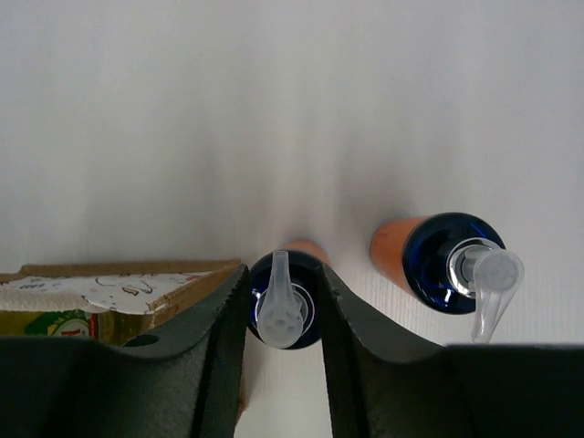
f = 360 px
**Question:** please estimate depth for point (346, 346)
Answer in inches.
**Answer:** ~3.2 in

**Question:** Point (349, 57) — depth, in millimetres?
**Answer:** ~330 mm

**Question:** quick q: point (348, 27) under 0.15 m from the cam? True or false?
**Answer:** false

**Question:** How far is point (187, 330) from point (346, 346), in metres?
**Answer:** ~0.037 m

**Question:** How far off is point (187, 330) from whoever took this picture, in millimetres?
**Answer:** ~83 mm

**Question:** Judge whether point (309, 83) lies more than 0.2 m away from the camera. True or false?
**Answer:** true

